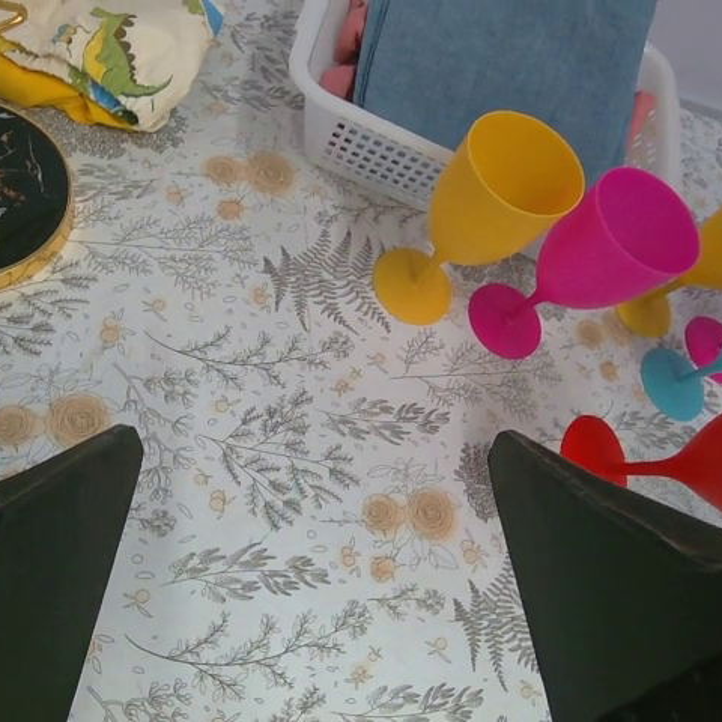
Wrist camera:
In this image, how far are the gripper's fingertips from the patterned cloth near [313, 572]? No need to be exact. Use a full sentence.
The gap from the gripper tips to the patterned cloth near [313, 572] is around 28 centimeters.
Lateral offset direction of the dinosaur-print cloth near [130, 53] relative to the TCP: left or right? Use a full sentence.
Relative to the gripper, the dinosaur-print cloth near [130, 53] is on the left.
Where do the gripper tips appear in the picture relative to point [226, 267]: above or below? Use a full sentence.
The gripper tips appear below point [226, 267] in the picture.
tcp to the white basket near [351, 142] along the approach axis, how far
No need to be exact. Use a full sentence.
To be level with the white basket, the gripper must still advance 35 centimeters.
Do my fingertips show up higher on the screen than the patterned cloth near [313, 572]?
Yes.
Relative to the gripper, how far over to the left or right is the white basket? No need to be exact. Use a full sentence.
Relative to the jaws, the side-to-side position of the white basket is 3 centimeters right.
